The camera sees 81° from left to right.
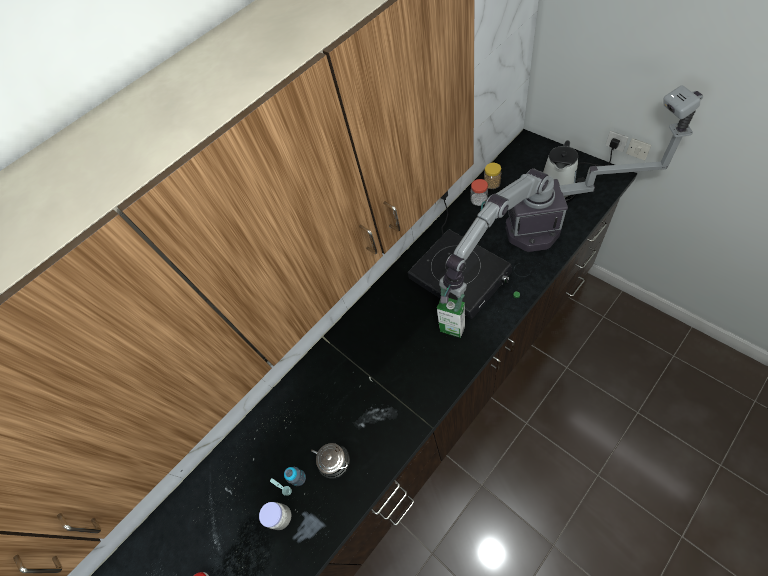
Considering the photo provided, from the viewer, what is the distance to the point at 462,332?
1810mm

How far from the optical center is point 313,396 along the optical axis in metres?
1.780

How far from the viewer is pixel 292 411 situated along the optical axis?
1.762 m

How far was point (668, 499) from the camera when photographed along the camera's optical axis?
2.137 metres

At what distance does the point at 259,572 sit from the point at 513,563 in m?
1.236

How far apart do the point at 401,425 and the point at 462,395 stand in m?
0.259

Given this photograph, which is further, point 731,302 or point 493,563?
point 731,302

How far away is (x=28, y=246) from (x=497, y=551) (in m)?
2.237

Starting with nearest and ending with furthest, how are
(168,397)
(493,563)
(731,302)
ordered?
(168,397)
(493,563)
(731,302)

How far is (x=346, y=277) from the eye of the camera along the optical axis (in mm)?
1253

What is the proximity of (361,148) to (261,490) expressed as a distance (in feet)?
4.160

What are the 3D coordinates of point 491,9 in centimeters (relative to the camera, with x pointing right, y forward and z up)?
(38.7, 162.7, 100.3)

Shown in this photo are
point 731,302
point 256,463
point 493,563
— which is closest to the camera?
point 256,463

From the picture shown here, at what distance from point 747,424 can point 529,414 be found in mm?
1040

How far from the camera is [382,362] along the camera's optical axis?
180.8 centimetres

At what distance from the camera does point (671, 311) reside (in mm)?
2569

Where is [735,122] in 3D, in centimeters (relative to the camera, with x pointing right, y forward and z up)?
(129.3, 166.1, 60.9)

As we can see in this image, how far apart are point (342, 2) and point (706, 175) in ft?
5.670

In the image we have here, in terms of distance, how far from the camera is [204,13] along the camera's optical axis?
916 mm

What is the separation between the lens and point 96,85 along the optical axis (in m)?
0.840

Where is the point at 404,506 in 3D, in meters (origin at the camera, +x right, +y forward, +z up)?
(0.098, 2.162, -1.046)

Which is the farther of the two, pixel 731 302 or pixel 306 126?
pixel 731 302
